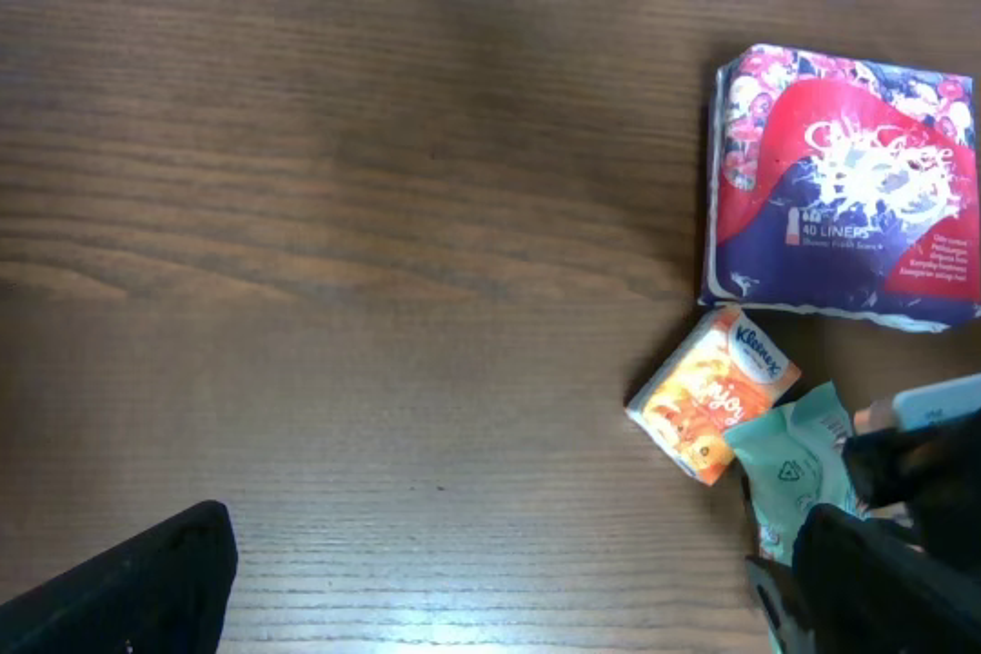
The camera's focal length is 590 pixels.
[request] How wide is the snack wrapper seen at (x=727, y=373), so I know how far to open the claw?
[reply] around 48 mm
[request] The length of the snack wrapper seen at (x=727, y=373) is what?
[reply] around 75 mm
